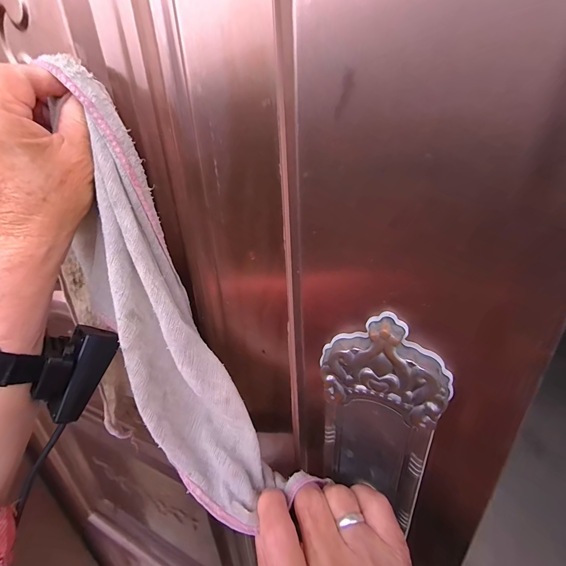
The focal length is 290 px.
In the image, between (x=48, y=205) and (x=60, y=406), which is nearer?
(x=48, y=205)

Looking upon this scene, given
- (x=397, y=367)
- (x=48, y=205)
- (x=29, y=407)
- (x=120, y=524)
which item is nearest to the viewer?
(x=397, y=367)

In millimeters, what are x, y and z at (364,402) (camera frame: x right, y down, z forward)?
(51, 77, 180)

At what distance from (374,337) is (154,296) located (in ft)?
0.502

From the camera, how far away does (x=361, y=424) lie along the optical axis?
0.622 feet

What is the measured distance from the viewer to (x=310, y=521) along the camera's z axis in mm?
164

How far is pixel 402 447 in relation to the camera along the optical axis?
0.586 ft

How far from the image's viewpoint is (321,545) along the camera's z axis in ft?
0.505

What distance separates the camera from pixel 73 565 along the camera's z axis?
3.231ft

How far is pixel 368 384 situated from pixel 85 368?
8.15 inches

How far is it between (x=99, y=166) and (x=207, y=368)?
162 mm

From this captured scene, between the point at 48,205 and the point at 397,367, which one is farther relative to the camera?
the point at 48,205

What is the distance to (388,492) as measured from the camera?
19.9 cm

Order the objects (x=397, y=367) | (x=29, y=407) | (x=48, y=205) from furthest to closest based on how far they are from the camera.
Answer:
(x=29, y=407)
(x=48, y=205)
(x=397, y=367)

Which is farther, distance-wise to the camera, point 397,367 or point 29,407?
point 29,407

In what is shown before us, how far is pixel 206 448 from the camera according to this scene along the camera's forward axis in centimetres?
21.1

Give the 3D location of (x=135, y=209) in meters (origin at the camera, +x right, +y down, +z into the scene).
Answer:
(-0.109, -0.053, 0.211)

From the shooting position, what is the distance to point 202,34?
26.3 centimetres

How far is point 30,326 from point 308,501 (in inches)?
8.42

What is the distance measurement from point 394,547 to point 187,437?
0.150 meters

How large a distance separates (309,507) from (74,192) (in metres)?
0.248

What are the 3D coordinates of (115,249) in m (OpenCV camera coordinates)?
(-0.120, -0.023, 0.204)

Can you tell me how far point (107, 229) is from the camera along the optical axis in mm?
201
